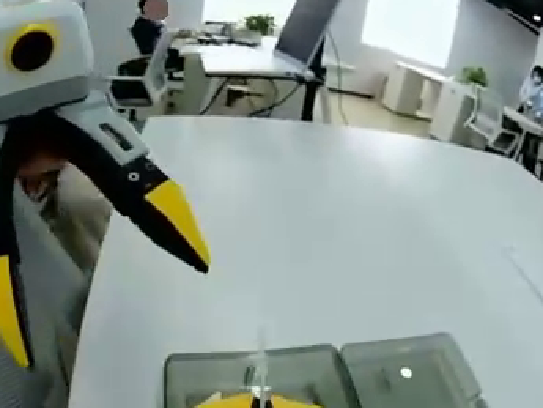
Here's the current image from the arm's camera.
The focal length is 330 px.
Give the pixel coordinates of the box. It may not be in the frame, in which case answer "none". (216, 374)
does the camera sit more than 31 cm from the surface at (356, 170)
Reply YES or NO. YES
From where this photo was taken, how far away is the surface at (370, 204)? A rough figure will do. 48 cm
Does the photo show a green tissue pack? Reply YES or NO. NO
